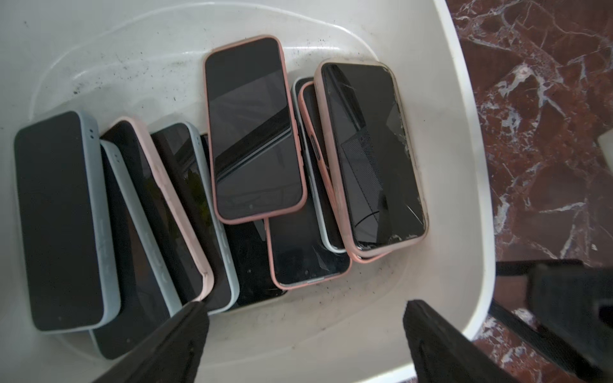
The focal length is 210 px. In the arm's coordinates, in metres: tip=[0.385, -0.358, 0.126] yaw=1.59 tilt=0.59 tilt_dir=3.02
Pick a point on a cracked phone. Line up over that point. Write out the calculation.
Cracked phone: pixel (372, 156)
Spot straight below the gripper: (295, 267)
Error right in the image ~ 0.064 m
Error up in the image ~ 0.087 m
Image right, in the arm's axes = (cos(yaw), sin(yaw)) = (cos(1.59), sin(1.59)) = (-0.019, 1.000)
Image up, in the arm's axes = (-sin(yaw), cos(yaw)) = (-1.000, -0.019)
Move = error right * image right + error up * image up = 0.064 * (-0.019, 1.000) + 0.087 * (-1.000, -0.019) = (-0.088, 0.062) m
New position = tip + move = (0.385, -0.358) + (-0.088, 0.062) = (0.297, -0.296) m
Distance to move = sqrt((-0.088)**2 + 0.062**2) = 0.108 m
Lined up before the move (within 0.02 m)? 0.108 >= 0.02, so no
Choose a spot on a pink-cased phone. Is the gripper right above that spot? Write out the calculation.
Pink-cased phone: pixel (253, 129)
Spot straight below the gripper: (295, 267)
Error right in the image ~ -0.035 m
Error up in the image ~ 0.106 m
Image right, in the arm's axes = (cos(yaw), sin(yaw)) = (cos(1.59), sin(1.59)) = (-0.019, 1.000)
Image up, in the arm's axes = (-sin(yaw), cos(yaw)) = (-1.000, -0.019)
Move = error right * image right + error up * image up = -0.035 * (-0.019, 1.000) + 0.106 * (-1.000, -0.019) = (-0.105, -0.037) m
New position = tip + move = (0.385, -0.358) + (-0.105, -0.037) = (0.280, -0.395) m
Distance to move = sqrt((-0.105)**2 + (-0.037)**2) = 0.111 m
Lined up (within 0.02 m)? 0.111 >= 0.02, so no
